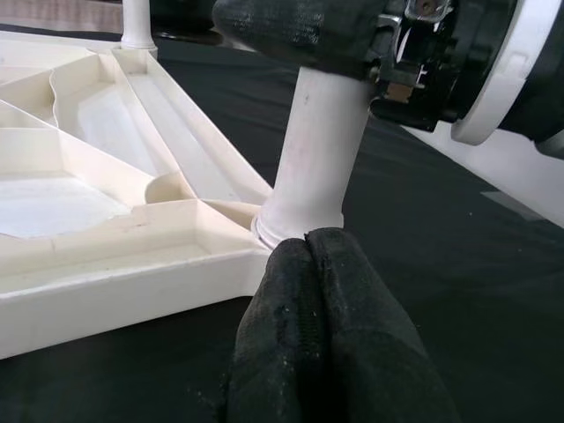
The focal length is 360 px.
[request] What's the camera's distance to the point at (202, 212), in cm? Format: JSON
[reply] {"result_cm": 19.2}
[request] For my depth test, please say which of the point at (256, 354) and the point at (433, 54) is the farther object. Format: JSON
[reply] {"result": "point at (433, 54)"}
[request] Estimate how far the point at (202, 212) lies from the point at (288, 307) in the physical scene. Measure in cm. Format: JSON
[reply] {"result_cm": 13.7}
[request] Which is more close to camera, the point at (404, 178) or the point at (469, 17)? Format: JSON
[reply] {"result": "point at (469, 17)"}
[request] Which is nearer to the camera, would you say: the point at (547, 54) or the point at (288, 307)? Format: JSON
[reply] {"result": "point at (288, 307)"}
